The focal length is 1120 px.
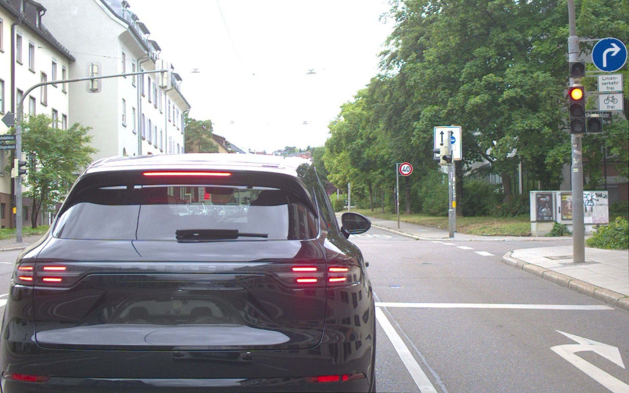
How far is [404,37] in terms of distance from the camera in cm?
5376

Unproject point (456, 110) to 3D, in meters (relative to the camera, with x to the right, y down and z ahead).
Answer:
(5.53, -3.12, 43.07)

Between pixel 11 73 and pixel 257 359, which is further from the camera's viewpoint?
pixel 11 73

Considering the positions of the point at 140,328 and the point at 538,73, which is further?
the point at 538,73

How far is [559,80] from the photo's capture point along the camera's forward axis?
40.7 meters

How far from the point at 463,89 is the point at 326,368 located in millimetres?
39402

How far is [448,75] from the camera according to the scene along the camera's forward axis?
4449 cm

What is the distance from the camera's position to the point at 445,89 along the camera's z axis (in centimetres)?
4719

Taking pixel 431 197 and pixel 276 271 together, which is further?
pixel 431 197

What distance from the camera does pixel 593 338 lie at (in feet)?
37.0

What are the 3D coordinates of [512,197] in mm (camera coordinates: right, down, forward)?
(9615, 233, 54066)

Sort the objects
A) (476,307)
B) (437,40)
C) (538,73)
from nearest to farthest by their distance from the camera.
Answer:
(476,307)
(538,73)
(437,40)

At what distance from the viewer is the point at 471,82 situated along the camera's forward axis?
43.6 metres

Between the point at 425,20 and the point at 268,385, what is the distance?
162ft

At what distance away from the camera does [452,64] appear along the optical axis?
152 feet

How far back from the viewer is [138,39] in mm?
70776

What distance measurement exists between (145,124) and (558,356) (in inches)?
2663

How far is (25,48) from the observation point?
55345 mm

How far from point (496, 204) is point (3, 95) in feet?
86.1

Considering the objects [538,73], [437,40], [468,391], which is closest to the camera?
[468,391]

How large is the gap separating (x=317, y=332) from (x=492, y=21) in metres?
38.1

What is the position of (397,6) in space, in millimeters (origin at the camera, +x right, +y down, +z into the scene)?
(4187, -9102, 55140)

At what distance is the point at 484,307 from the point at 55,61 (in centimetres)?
5121
